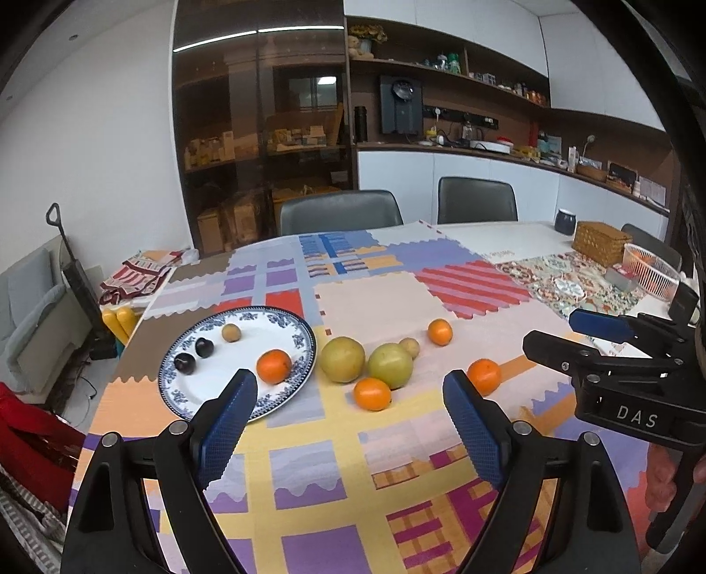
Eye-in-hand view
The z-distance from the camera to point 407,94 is 123.0cm.
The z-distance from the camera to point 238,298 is 46.2cm.
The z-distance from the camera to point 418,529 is 15.1cm.
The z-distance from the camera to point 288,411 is 26.1cm.
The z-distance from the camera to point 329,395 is 27.8cm.
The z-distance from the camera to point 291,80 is 102.2cm.
